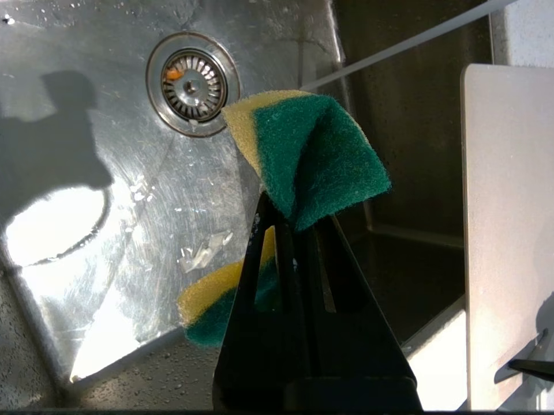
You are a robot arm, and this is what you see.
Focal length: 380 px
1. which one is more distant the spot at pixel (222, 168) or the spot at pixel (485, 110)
The spot at pixel (222, 168) is deeper.
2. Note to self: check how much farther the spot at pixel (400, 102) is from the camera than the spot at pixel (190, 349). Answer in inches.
5 inches behind.
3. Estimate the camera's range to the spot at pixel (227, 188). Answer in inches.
Approximately 18 inches.
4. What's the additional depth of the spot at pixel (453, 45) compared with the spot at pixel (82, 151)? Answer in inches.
Approximately 3 inches.
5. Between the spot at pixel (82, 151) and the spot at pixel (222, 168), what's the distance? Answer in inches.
Somewhere around 6 inches.
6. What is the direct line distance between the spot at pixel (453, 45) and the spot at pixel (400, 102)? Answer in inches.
Just about 4 inches.
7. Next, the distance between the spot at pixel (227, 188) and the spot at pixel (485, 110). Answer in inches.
The distance is about 11 inches.
